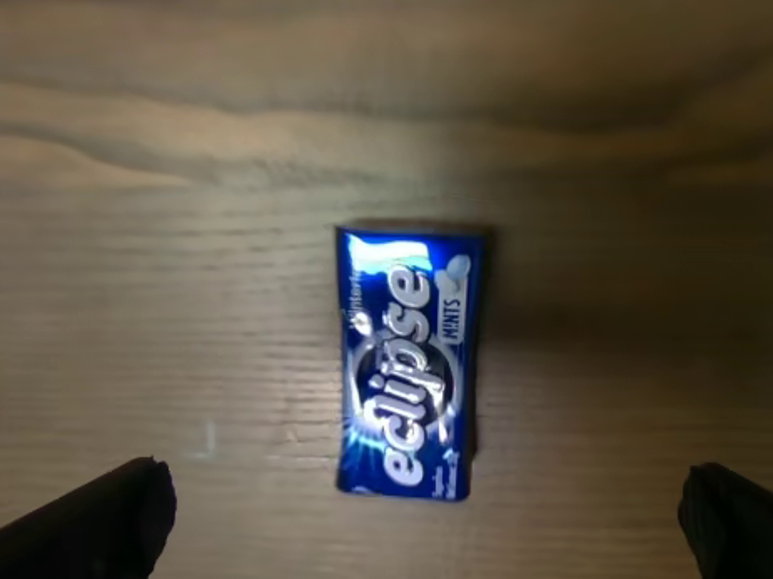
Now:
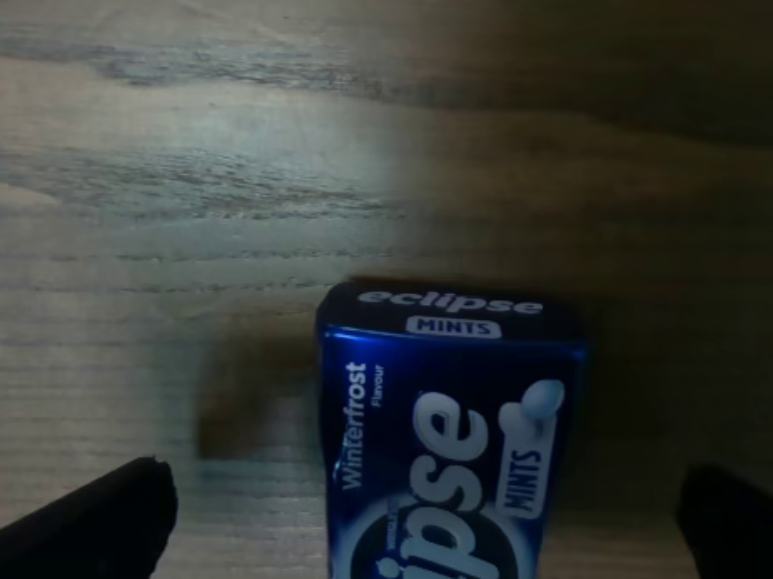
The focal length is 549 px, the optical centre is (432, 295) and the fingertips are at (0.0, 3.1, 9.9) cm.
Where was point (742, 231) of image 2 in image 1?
[580, 184]
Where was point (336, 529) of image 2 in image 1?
[346, 355]
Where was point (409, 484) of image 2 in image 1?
[388, 324]
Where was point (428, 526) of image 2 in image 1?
[399, 352]
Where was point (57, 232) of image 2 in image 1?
[187, 200]
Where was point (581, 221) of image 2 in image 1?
[486, 182]
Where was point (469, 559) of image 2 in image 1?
[425, 374]
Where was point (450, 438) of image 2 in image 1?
[408, 293]
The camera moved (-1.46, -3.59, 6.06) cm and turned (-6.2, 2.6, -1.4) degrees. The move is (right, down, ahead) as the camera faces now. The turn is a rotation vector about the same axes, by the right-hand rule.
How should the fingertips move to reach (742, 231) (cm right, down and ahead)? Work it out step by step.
Match in image 1: (580, 184)
Lens distortion: small
With the camera's turn undone = (580, 184) rotated by (6.2, -2.6, 1.4) degrees = (561, 126)
Parallax in x = 561 - 742 = -181 px
Pixels from centre = 561 - 432 = 129 px
Depth = (focal length * move right - pixels from centre * move ahead) / parallax = (549 * (-1.46) - 129 * 6.06) / (-181) = (-801.54 - 781.74) / (-181) = -1583.28 / (-181) = 8.7 cm
Right of the camera = (x - centre x) * depth / focal length = (742 - 432) * 8.7 / 549 = 4.9 cm
Down from the camera = (y - centre y) * depth / focal length = (231 - 295) * 8.7 / 549 = -1.0 cm
From the fingertips = (right, down, depth) - fingertips = (4.9, -1.0, 8.7) - (0.0, 3.1, 9.9) = (4.9, -4.1, -1.2) cm
Between the fingers? no
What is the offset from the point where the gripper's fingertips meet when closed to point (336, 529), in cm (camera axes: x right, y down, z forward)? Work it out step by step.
Match in image 1: (346, 355)
Lens distortion: small
With the camera's turn undone = (346, 355) rotated by (6.2, -2.6, 1.4) degrees = (320, 293)
Parallax in y = 293 - 529 = -236 px
Pixels from centre = 293 - 295 = -2 px
Depth = (focal length * move down - pixels from centre * move ahead) / parallax = (549 * (-3.59) - (-2) * 6.06) / (-236) = (-1970.91 - (-12.12)) / (-236) = -1958.79 / (-236) = 8.3 cm
Right of the camera = (x - centre x) * depth / focal length = (336 - 432) * 8.3 / 549 = -1.5 cm
Down from the camera = (y - centre y) * depth / focal length = (529 - 295) * 8.3 / 549 = 3.5 cm
From the fingertips = (right, down, depth) - fingertips = (-1.5, 3.5, 8.3) - (0.0, 3.1, 9.9) = (-1.5, 0.4, -1.6) cm
Between the fingers? yes
